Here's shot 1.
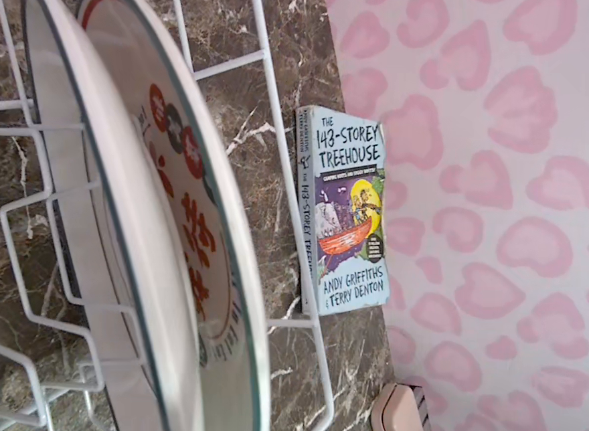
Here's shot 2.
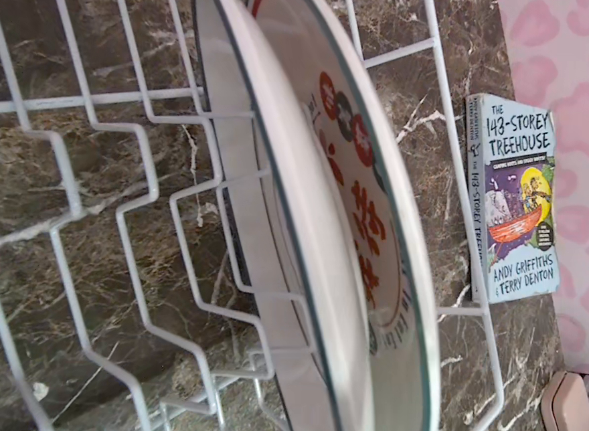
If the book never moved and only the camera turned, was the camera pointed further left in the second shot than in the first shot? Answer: Yes.
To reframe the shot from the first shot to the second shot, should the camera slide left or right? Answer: Left.
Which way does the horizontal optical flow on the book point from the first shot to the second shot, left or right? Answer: Right.
